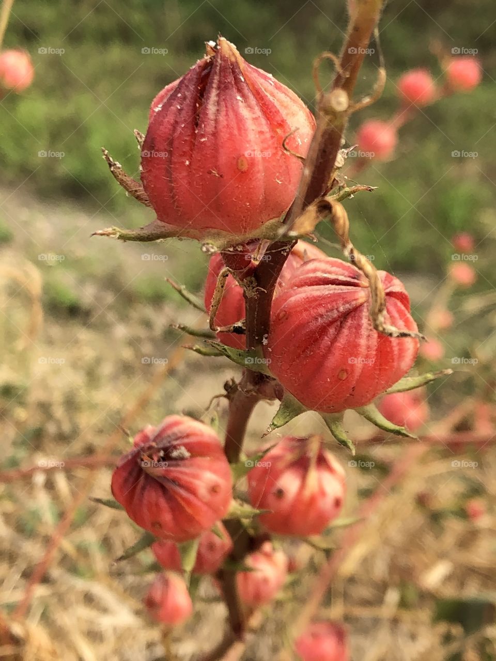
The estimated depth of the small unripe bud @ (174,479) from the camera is 211 mm.
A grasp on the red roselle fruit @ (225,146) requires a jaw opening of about 31 mm.
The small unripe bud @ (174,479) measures 26 mm across.
